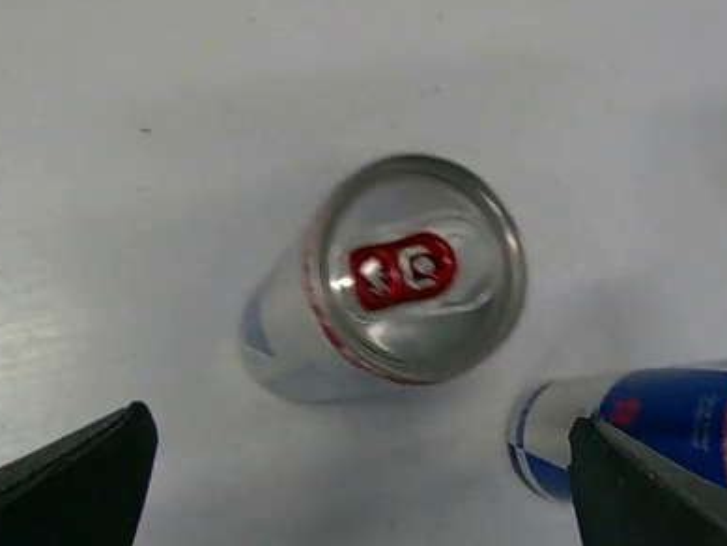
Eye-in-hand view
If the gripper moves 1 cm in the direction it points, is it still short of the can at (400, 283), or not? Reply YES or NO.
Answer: YES
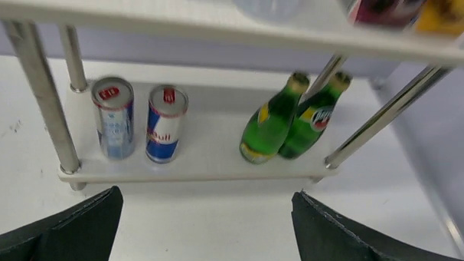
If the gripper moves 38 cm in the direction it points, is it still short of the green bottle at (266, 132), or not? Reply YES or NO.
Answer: NO
